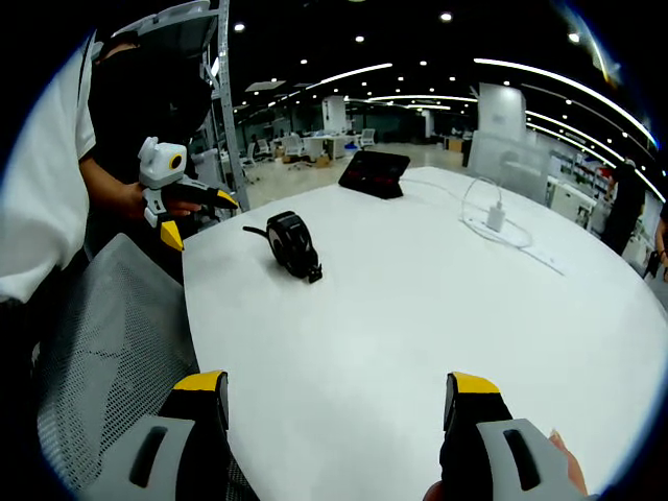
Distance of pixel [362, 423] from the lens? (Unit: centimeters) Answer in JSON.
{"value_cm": 15.5}
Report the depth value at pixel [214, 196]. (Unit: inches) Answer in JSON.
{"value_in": 13.1}
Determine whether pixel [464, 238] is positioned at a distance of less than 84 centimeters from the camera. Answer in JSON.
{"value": true}
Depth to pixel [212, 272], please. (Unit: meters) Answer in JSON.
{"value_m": 0.357}
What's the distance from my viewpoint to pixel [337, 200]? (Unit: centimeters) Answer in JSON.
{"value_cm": 54.1}
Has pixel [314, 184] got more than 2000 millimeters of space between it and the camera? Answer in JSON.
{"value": true}
